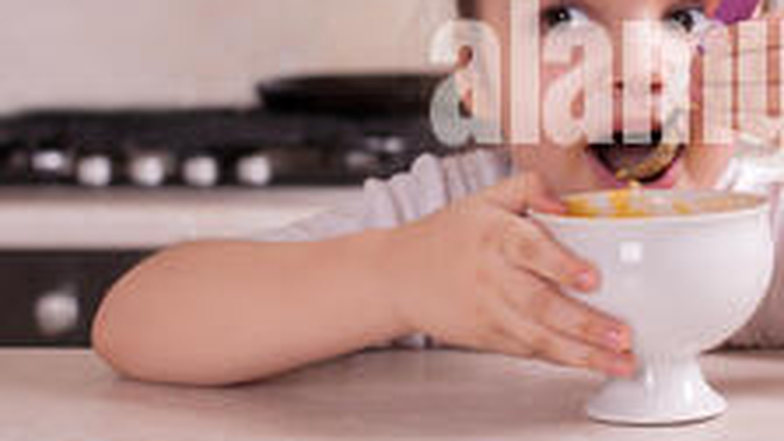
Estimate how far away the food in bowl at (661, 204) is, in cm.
89.4
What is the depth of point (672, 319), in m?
0.827
